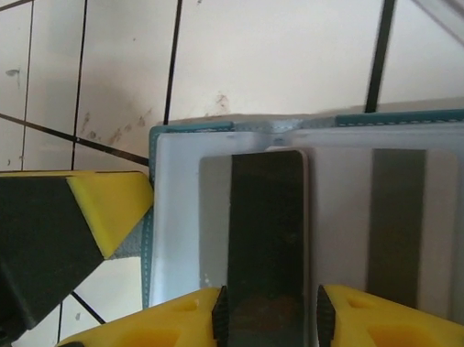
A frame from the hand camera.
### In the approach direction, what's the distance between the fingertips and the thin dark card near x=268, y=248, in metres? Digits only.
0.017

